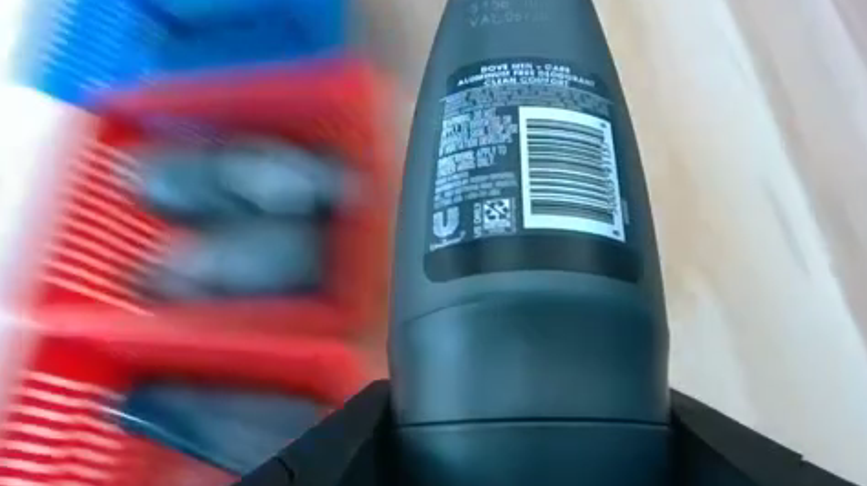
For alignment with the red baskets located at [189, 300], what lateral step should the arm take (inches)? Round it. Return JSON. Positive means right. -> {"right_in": -5}
